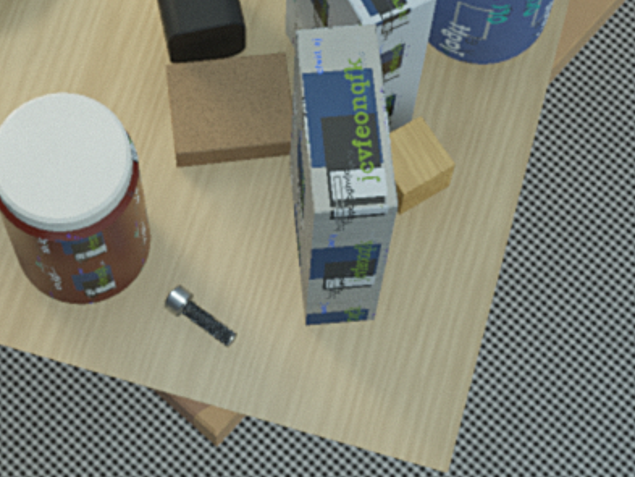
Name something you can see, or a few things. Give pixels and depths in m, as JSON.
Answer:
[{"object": "block", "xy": [419, 164], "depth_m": 0.981}, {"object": "bolt", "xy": [197, 316], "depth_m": 0.972}]

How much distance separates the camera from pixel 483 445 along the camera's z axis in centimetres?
180.6

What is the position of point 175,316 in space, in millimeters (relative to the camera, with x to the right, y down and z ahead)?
(-77, 42, 976)

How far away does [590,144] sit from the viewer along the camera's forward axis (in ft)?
6.291

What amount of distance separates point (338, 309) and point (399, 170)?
3.31 inches

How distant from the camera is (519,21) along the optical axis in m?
0.987

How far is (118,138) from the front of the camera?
2.877 feet

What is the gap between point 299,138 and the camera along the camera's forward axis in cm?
88.5

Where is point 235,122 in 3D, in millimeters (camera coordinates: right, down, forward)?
(-46, -65, 1000)

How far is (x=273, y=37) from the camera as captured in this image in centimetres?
104.1

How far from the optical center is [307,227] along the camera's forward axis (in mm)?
878

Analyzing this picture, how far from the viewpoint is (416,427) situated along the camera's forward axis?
3.173ft
